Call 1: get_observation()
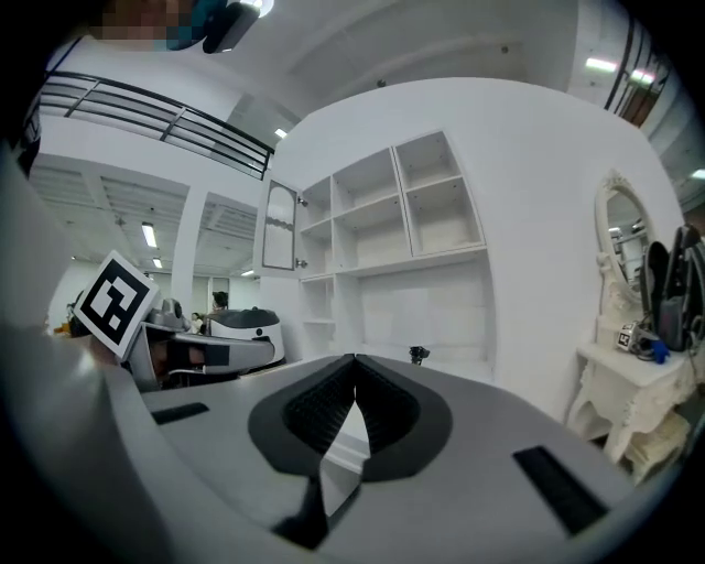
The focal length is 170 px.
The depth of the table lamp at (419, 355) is 54.2 cm.
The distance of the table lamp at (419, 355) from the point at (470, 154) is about 119.0 cm.
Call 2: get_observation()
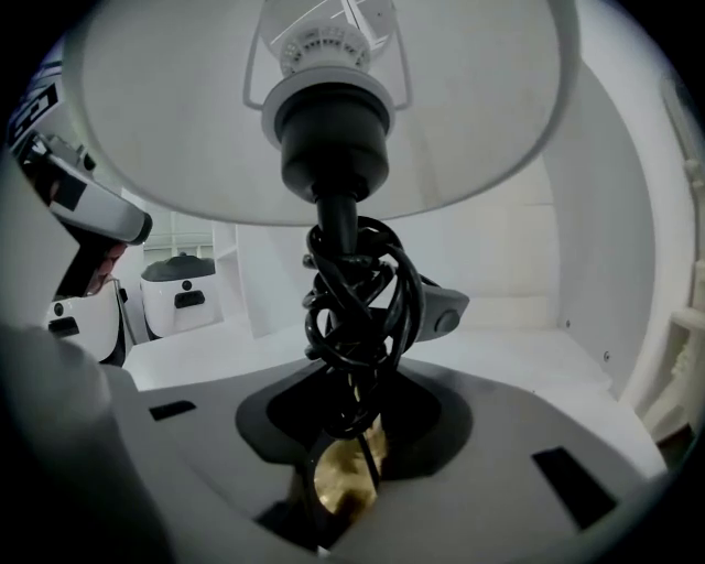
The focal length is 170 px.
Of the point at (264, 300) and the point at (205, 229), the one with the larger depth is the point at (205, 229).
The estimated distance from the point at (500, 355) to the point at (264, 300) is 61.3 cm.
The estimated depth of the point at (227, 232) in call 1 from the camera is 270.5 cm.
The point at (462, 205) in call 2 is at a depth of 34.3 cm.
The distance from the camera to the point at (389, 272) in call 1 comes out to 100.6 cm.
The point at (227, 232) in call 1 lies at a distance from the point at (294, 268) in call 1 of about 276.5 cm.
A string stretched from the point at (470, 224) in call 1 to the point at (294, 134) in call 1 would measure 280.4 cm.
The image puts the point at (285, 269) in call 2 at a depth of 52.9 cm.
